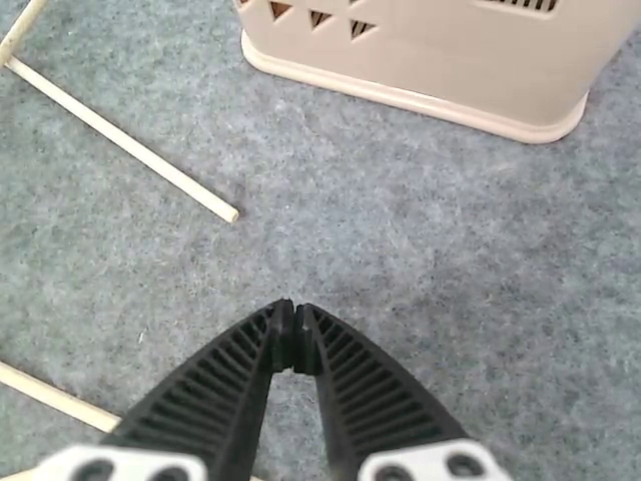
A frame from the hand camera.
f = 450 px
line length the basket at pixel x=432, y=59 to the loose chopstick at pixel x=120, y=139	0.131 m
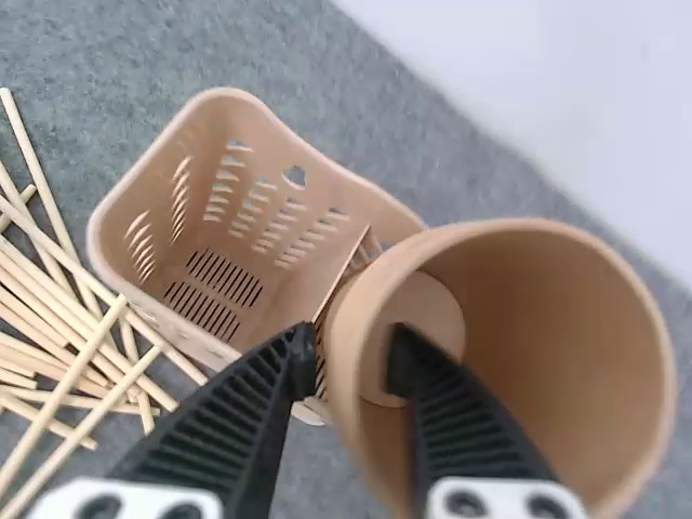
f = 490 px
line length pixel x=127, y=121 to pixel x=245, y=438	0.274 m
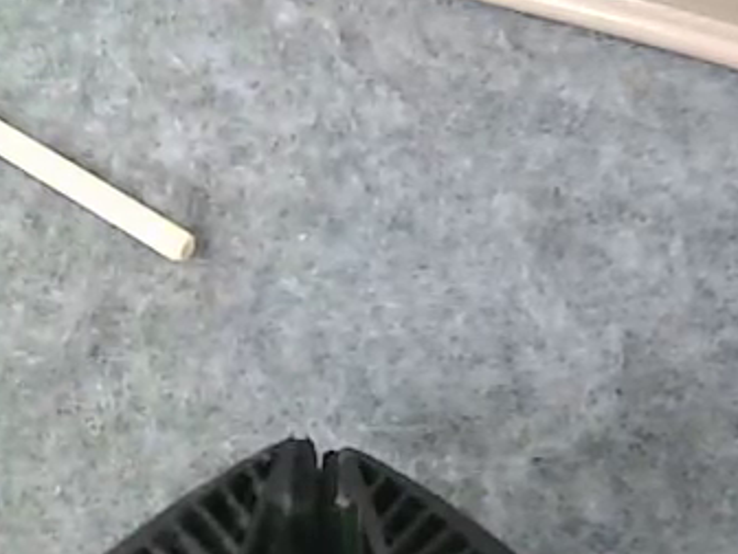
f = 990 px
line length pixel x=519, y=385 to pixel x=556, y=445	0.011 m
